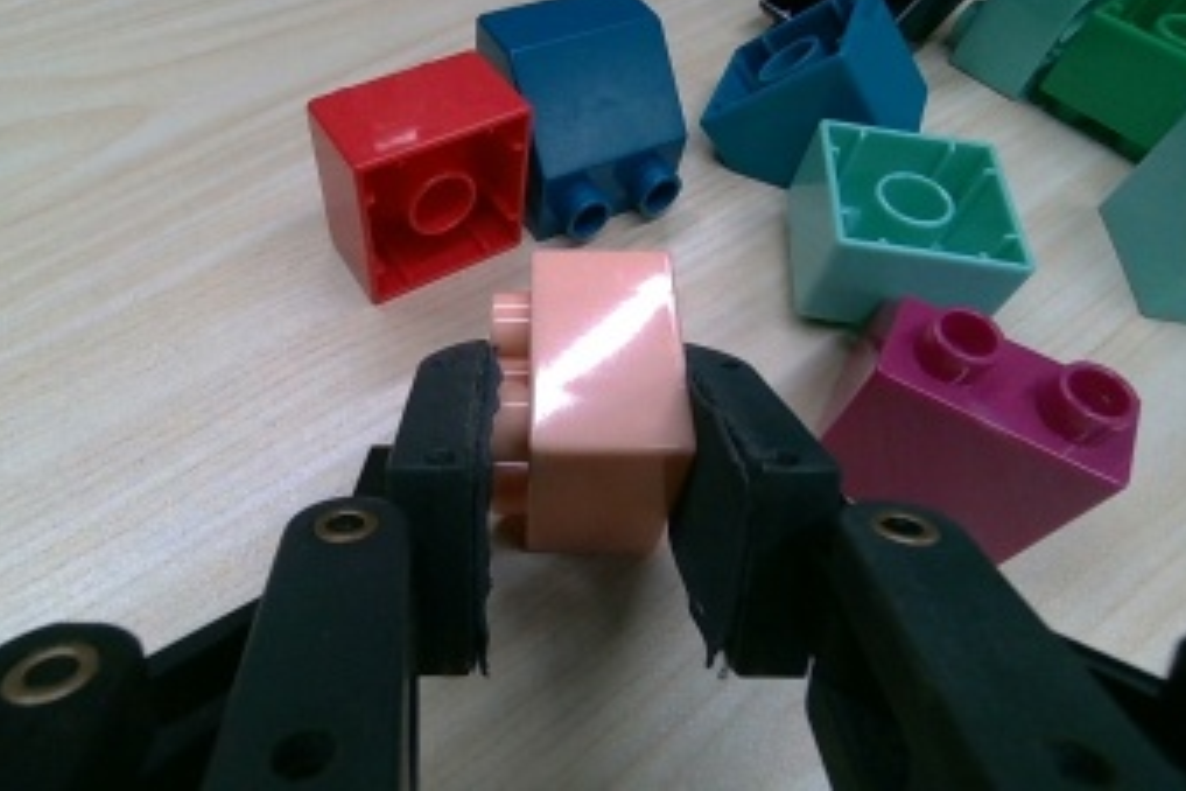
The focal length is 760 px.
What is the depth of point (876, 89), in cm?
14.3
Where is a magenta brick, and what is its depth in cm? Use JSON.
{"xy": [1002, 425], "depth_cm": 9.5}
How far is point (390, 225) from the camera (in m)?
0.14
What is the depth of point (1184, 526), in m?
0.12
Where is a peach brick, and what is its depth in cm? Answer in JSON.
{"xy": [603, 411], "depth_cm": 8.6}
